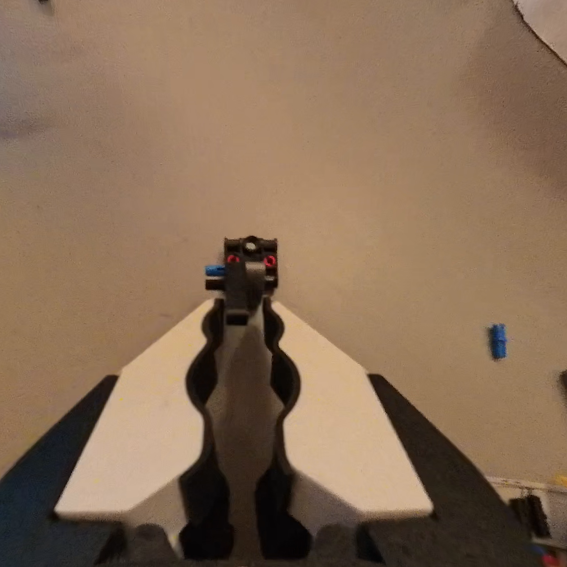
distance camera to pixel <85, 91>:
19.4 centimetres.
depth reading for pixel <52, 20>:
20.7 centimetres.
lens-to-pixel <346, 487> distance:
6.3 centimetres.
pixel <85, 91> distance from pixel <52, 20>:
4.9 centimetres.
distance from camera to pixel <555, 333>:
18.6 centimetres.
